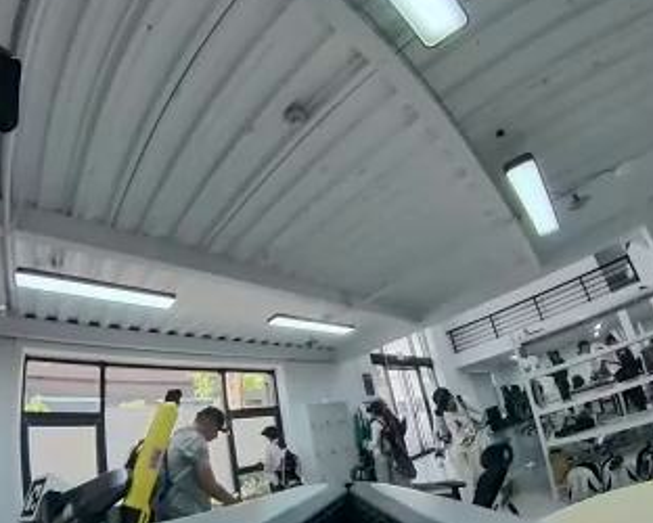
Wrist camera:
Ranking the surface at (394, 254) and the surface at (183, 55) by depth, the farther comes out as the surface at (394, 254).
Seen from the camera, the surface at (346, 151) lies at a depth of 6.6 feet.
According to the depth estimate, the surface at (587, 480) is 6.2 feet from the camera.
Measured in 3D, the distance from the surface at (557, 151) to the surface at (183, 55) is 8.5 feet.
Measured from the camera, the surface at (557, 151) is 7.1 feet away.
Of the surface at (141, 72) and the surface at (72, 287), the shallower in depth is the surface at (141, 72).
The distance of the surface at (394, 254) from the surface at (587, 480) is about 9.7 feet.
